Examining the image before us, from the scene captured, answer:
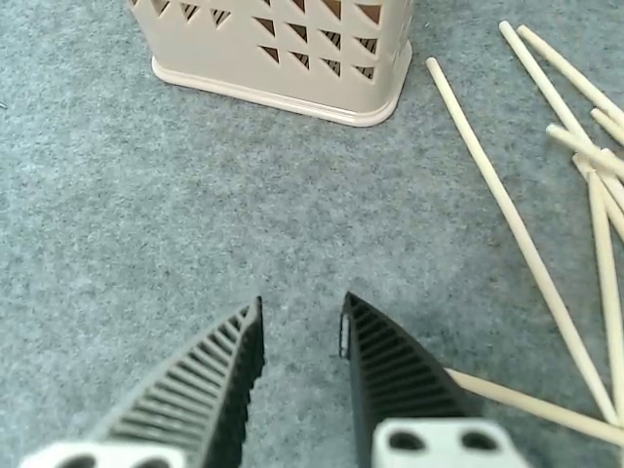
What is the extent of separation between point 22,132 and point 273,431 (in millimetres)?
210

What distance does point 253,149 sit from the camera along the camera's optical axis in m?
0.232

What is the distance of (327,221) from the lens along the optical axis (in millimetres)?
211

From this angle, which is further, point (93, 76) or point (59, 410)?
point (93, 76)

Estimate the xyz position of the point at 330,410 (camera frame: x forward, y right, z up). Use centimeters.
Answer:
(17.9, 0.8, -7.1)

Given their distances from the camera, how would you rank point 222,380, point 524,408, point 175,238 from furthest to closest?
point 175,238, point 524,408, point 222,380

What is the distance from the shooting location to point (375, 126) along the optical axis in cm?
23.2

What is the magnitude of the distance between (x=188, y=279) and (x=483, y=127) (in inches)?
6.51

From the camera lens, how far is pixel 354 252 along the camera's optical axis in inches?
8.03

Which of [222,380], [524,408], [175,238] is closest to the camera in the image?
[222,380]

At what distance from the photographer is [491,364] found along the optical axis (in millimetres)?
180

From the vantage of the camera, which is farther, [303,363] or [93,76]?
[93,76]

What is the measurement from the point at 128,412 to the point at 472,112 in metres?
0.213

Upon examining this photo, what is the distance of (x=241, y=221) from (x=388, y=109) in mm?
97

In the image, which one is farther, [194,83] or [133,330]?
[194,83]

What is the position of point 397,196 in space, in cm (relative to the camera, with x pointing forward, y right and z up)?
(21.4, 4.2, 1.9)

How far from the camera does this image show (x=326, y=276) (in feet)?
0.657

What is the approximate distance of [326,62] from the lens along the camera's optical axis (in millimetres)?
211

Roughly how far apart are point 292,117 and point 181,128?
6.1 centimetres

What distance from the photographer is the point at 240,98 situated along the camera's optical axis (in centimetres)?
24.7

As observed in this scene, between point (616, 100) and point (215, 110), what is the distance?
0.210 meters

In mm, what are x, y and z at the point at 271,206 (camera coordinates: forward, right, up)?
(218, -20, 15)

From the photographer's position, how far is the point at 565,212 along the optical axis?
204 millimetres
